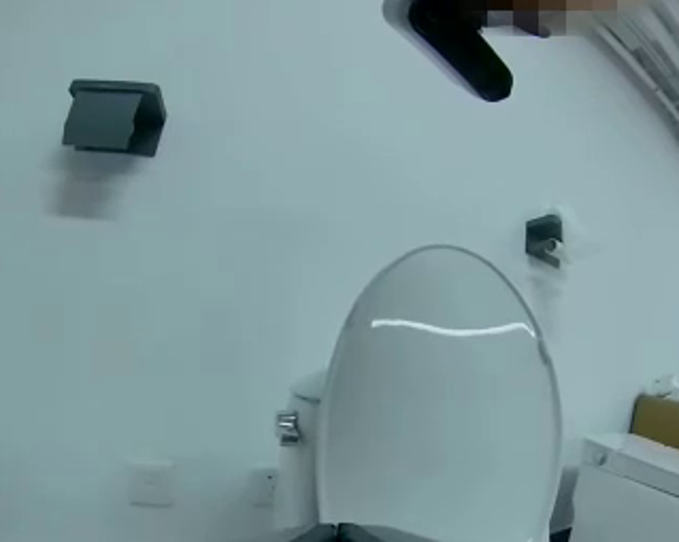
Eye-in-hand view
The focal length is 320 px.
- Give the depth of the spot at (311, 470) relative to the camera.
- Around 11.3 in
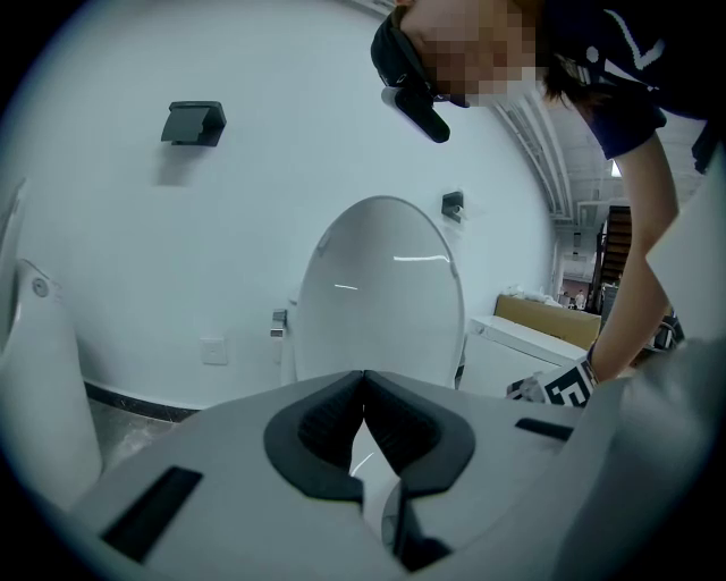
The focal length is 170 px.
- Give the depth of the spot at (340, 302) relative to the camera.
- Around 10.5 in
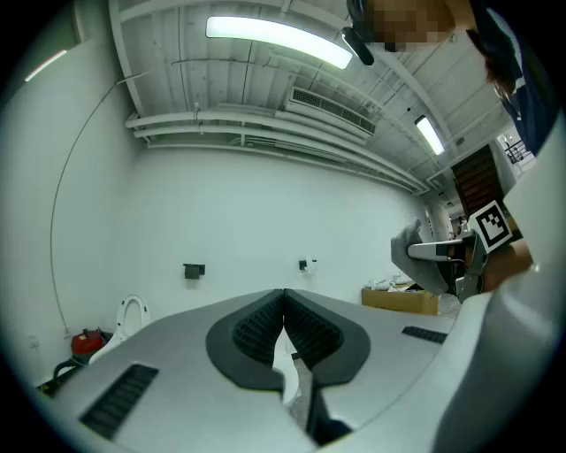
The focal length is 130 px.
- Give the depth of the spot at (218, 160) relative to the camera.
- Around 58.9 in
